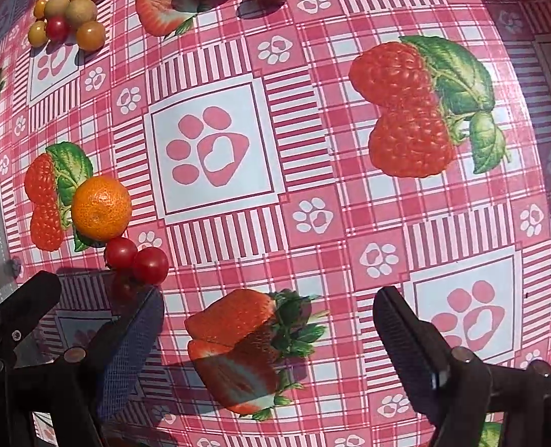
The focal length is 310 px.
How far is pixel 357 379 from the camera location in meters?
0.161

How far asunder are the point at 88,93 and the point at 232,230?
147 millimetres

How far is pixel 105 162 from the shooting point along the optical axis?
18.1 centimetres

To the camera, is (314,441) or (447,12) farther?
(314,441)

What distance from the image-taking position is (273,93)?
15.9cm

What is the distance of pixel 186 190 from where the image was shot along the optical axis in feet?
0.558

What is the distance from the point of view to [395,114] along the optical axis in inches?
5.86

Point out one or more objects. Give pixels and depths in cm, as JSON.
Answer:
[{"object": "mandarin", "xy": [101, 208], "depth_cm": 15.2}, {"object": "tomatoes", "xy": [136, 259], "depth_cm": 16.3}]

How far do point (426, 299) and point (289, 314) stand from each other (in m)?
0.076

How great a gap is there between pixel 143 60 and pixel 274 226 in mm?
137

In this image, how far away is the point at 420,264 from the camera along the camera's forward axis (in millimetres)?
152

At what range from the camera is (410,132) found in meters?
0.148

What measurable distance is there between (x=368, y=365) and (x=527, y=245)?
0.117m

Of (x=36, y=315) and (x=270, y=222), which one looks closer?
(x=36, y=315)

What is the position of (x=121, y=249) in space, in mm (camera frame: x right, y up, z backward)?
(-90, -16, -167)

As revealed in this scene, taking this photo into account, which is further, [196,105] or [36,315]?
[196,105]

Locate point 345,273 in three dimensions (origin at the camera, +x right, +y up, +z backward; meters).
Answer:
(0.036, -0.026, -0.159)

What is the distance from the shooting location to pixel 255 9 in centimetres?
15.6
